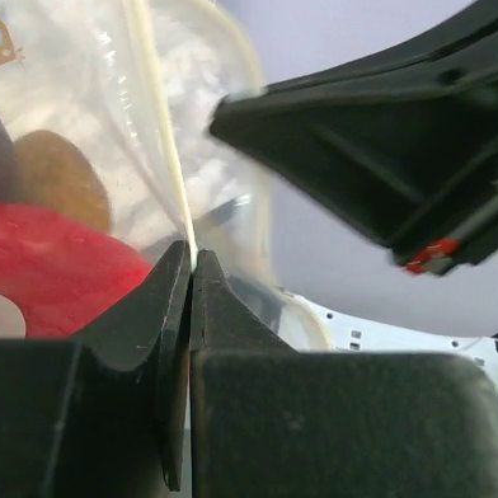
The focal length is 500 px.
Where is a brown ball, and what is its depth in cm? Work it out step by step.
Location: (60, 181)
Opposite edges: (16, 157), (107, 194)
Size in pixels = sqrt((107 - 16)^2 + (194 - 157)^2) = 98 px
Physical size: about 2.5 cm
Distance from the camera = focal length * physical size / size in pixels = 500 * 2.5 / 98 = 12.8 cm
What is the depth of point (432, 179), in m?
0.171
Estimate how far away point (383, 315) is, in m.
0.726
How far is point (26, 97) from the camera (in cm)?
12.9
